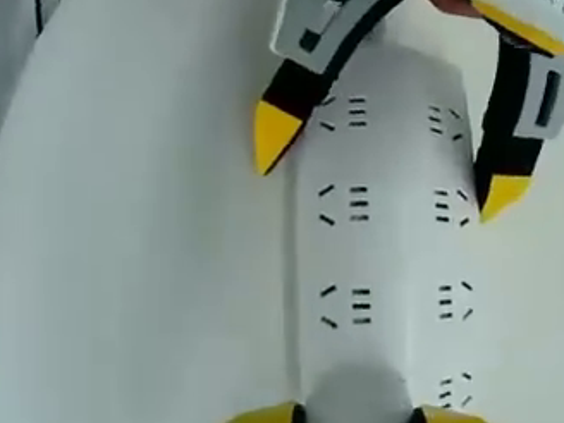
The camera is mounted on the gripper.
Q1. For this image, is point 325,52 less than 0.09 metres away from the camera? Format: JSON
A1. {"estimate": false}

Q2. For this image, is the camera closer to point 542,332 or not, when compared with point 117,26? Format: JSON
A2. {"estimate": true}

Q3. closer one? point 458,248 / point 487,275
Format: JSON
A3. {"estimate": "point 458,248"}

Q4. Along the viewing direction, how far away is point 258,245, in meters? Format: JSON
A4. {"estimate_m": 0.184}

Q5. Not the pixel distance, the real one: how far is point 487,275 from point 275,420, in meters? Format: JSON
A5. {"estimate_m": 0.151}

